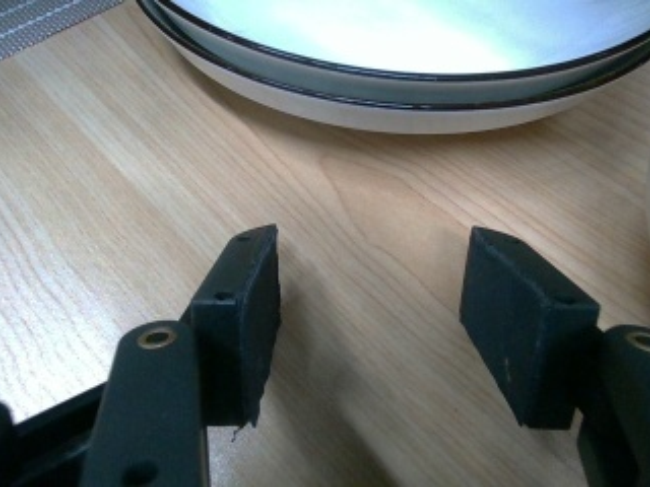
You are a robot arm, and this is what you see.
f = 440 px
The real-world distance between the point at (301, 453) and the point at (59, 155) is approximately 11.3 centimeters.
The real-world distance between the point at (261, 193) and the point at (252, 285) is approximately 5.9 centimeters.
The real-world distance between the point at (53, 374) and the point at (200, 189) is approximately 5.9 centimeters.
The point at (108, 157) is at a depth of 13.5 centimeters.
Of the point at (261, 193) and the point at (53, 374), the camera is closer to the point at (53, 374).
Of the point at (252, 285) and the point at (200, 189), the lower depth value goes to the point at (252, 285).
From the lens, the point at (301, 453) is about 9.3 centimeters away.
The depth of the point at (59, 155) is 13.6 centimeters.
